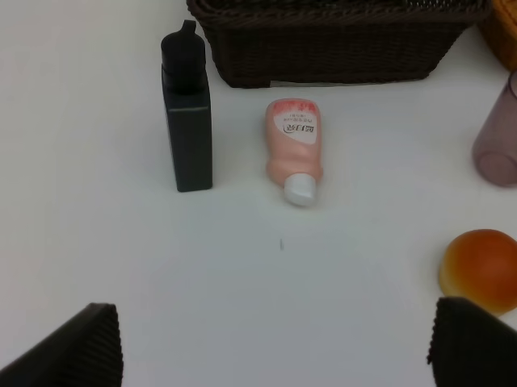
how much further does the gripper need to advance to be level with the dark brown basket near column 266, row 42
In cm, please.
39.3 centimetres

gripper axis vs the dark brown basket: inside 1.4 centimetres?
No

